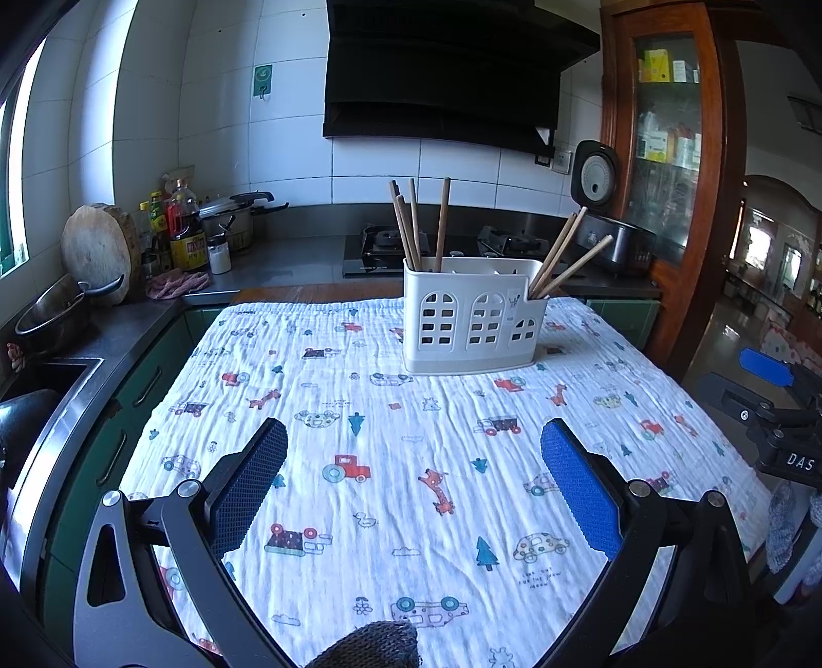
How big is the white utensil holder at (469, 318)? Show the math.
Actual size ≈ 15.6 cm
Edge pixels: (475, 258), (475, 373)
Size in pixels = 373 - 258 = 115 px
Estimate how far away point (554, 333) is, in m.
0.540
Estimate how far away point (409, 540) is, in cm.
21.9
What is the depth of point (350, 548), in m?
0.209
